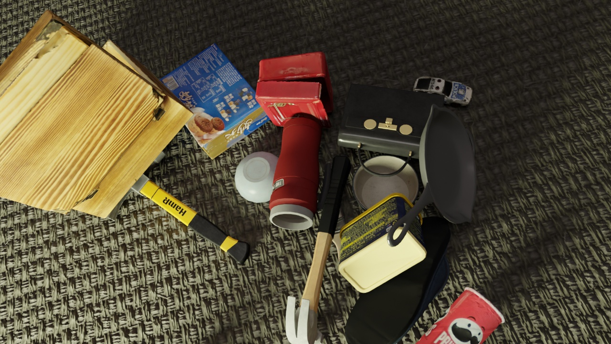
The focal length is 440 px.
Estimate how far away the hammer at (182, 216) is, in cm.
85.1
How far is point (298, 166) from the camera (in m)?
0.77
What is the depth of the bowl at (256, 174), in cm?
85.2
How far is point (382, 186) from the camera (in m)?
0.76
